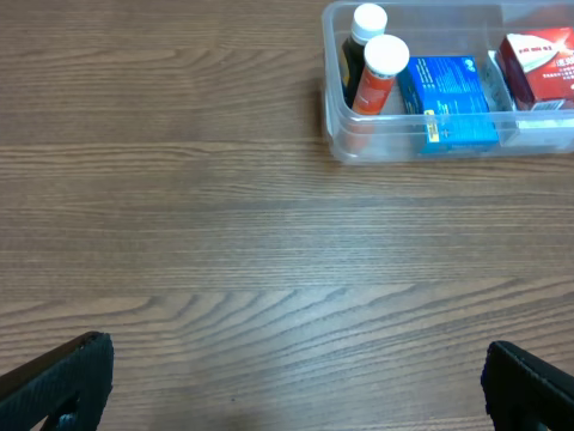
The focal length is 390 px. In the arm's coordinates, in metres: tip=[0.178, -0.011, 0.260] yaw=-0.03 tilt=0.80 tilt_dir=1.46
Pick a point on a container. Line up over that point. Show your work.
Container: pixel (445, 28)
Spot straight below the gripper: (268, 354)
Offset right in the image ≈ 0.169 m
Offset up in the image ≈ 0.318 m
Image right, in the arm's axes = (cos(yaw), sin(yaw)) = (cos(-0.03), sin(-0.03)) = (1.000, -0.030)
Image up, in the arm's axes = (-sin(yaw), cos(yaw)) = (0.030, 1.000)
Move = offset right × image right + offset up × image up = 0.169 × (1.000, -0.030) + 0.318 × (0.030, 1.000) = (0.179, 0.313) m
Goal = tip + move = (0.178, -0.011) + (0.179, 0.313) = (0.357, 0.302) m
Distance to move = √(0.179² + 0.313²) = 0.361 m
Already lined up (within 0.02 m)? 0.361 ≥ 0.02, so no
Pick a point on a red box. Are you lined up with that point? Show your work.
Red box: pixel (543, 60)
Spot straight below the gripper: (268, 354)
Offset right in the image ≈ 0.268 m
Offset up in the image ≈ 0.285 m
Image right, in the arm's axes = (cos(yaw), sin(yaw)) = (cos(-0.03), sin(-0.03)) = (1.000, -0.030)
Image up, in the arm's axes = (-sin(yaw), cos(yaw)) = (0.030, 1.000)
Move = offset right × image right + offset up × image up = 0.268 × (1.000, -0.030) + 0.285 × (0.030, 1.000) = (0.277, 0.277) m
Goal = tip + move = (0.178, -0.011) + (0.277, 0.277) = (0.455, 0.266) m
Distance to move = √(0.277² + 0.277²) = 0.392 m
Lined up (within 0.02 m)? 0.392 ≥ 0.02, so no
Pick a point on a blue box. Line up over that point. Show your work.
Blue box: pixel (440, 84)
Spot straight below the gripper: (268, 354)
Offset right in the image ≈ 0.173 m
Offset up in the image ≈ 0.274 m
Image right, in the arm's axes = (cos(yaw), sin(yaw)) = (cos(-0.03), sin(-0.03)) = (1.000, -0.030)
Image up, in the arm's axes = (-sin(yaw), cos(yaw)) = (0.030, 1.000)
Move = offset right × image right + offset up × image up = 0.173 × (1.000, -0.030) + 0.274 × (0.030, 1.000) = (0.181, 0.269) m
Goal = tip + move = (0.178, -0.011) + (0.181, 0.269) = (0.359, 0.258) m
Distance to move = √(0.181² + 0.269²) = 0.324 m
Already lined up (within 0.02 m)? 0.324 ≥ 0.02, so no
